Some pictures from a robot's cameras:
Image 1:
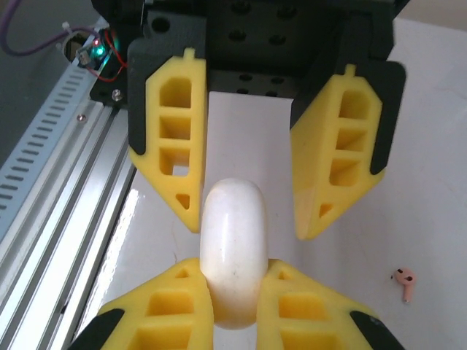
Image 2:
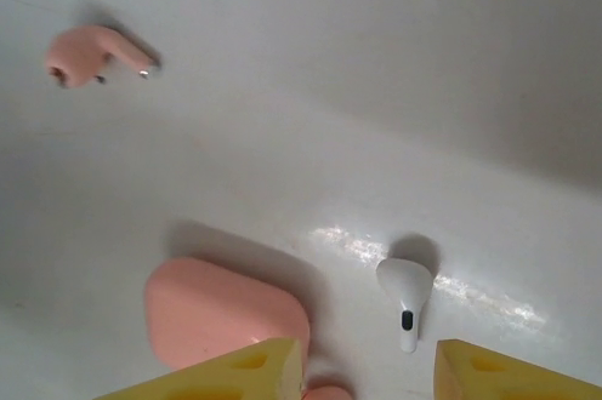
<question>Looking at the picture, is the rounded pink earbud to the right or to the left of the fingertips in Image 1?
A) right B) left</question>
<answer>A)</answer>
